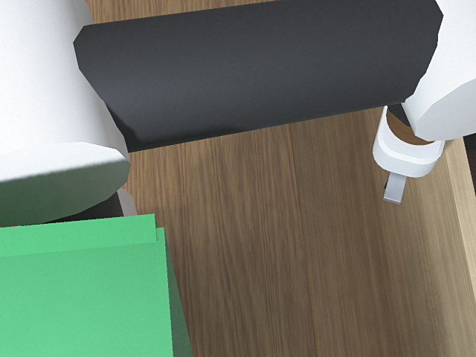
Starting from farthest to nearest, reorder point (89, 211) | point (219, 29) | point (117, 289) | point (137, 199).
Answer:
point (137, 199) → point (89, 211) → point (219, 29) → point (117, 289)

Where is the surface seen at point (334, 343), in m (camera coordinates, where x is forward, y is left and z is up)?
(1.350, -0.181, -0.311)

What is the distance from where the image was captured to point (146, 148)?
15.85 inches

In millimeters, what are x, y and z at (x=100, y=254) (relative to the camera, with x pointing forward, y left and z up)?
(296, 56, -31)

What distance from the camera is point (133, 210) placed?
26.28 inches

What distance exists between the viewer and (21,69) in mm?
341

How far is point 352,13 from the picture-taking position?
0.409m

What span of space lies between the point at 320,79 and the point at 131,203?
31.4cm

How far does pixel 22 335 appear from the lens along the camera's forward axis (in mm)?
282

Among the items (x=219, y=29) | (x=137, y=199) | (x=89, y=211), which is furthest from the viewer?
(x=137, y=199)

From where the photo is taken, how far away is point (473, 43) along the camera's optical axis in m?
0.410

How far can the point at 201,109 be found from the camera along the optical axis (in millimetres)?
385

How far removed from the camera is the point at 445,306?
698 millimetres

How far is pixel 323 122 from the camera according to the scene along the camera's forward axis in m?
1.313

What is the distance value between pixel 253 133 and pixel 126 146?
477 millimetres

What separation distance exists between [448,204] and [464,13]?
290 mm

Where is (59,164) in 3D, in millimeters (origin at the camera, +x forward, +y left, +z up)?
(351, 87, 7)

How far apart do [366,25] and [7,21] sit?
0.194m

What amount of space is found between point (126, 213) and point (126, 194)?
0.071 ft

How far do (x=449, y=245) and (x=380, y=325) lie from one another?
0.326 m

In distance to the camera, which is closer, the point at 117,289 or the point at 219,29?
the point at 117,289

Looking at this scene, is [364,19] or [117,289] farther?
[364,19]

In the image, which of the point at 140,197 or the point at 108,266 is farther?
the point at 140,197
